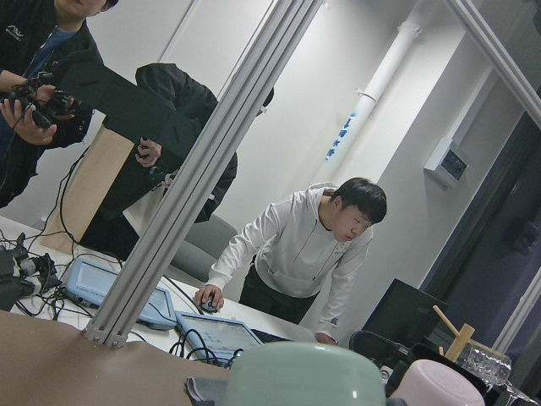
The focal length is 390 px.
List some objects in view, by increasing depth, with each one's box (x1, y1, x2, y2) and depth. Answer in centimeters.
1. light green bowl: [224, 343, 385, 406], 18.1 cm
2. clear glass: [456, 342, 511, 386], 90.8 cm
3. black monitor: [363, 279, 447, 348], 114.7 cm
4. black monitor: [57, 60, 201, 169], 115.4 cm
5. wooden board: [40, 126, 134, 253], 116.5 cm
6. black keyboard: [251, 329, 292, 343], 138.2 cm

